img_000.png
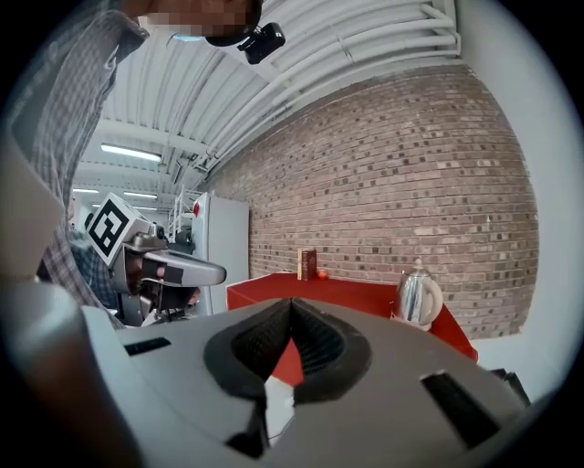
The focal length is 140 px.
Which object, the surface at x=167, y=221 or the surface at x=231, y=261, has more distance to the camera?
surface at x=167, y=221

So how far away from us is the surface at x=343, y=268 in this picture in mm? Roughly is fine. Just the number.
970

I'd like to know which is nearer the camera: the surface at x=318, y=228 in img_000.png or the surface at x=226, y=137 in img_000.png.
surface at x=318, y=228 in img_000.png

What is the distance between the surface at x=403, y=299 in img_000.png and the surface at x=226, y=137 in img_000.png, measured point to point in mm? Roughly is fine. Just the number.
2447

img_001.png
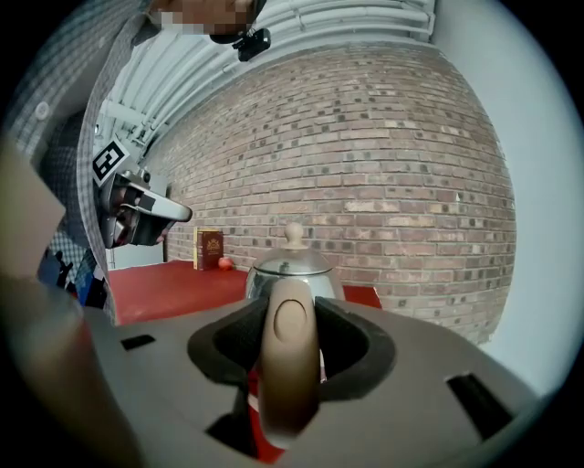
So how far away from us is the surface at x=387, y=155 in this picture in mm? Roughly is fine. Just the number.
486

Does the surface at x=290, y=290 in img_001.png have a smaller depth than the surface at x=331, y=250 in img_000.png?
Yes

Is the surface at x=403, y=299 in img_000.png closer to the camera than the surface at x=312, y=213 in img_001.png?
Yes

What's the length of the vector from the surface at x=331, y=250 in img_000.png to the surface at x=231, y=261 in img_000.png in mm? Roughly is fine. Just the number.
1042

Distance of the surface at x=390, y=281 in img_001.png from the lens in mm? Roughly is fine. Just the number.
483

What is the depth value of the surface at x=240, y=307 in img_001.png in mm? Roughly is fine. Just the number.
80

